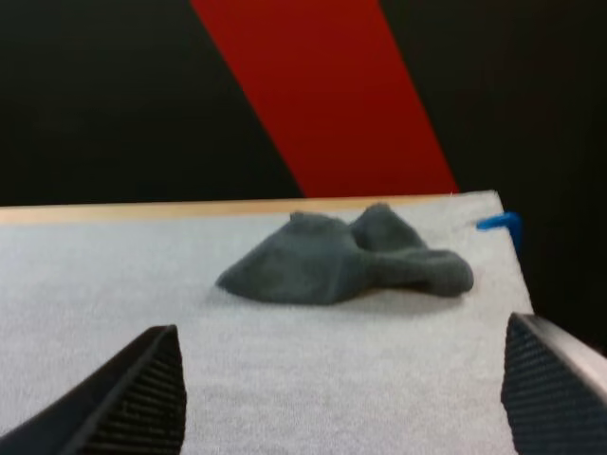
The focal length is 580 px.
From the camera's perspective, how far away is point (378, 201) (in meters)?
0.80

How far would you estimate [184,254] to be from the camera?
29.34 inches

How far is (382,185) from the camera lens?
104.7 cm

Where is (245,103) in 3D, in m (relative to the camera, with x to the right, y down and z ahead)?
(-0.111, -0.227, 0.988)

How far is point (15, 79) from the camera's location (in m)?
1.04

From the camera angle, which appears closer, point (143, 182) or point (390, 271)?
point (390, 271)

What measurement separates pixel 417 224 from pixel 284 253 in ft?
0.60

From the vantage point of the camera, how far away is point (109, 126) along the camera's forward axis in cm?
106.1

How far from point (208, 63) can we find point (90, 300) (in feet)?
1.50

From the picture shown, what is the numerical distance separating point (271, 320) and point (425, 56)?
1.649 ft

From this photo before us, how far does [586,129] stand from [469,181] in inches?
7.74

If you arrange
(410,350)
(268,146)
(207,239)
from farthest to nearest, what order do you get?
1. (268,146)
2. (207,239)
3. (410,350)

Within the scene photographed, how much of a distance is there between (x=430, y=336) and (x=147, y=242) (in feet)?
1.30

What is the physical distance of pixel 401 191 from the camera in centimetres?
104.9

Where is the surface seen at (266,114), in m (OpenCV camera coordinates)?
(-0.076, -0.210, 0.993)

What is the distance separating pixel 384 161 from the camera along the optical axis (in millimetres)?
1015

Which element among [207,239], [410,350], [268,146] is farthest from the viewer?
[268,146]

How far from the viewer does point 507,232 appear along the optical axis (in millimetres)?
722

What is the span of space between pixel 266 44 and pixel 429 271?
0.49m

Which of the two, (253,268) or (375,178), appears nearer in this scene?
(253,268)

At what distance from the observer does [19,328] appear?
0.66 metres

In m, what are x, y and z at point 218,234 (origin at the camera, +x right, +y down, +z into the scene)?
(-0.123, -0.002, 0.773)

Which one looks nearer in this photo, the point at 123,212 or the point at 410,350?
the point at 410,350
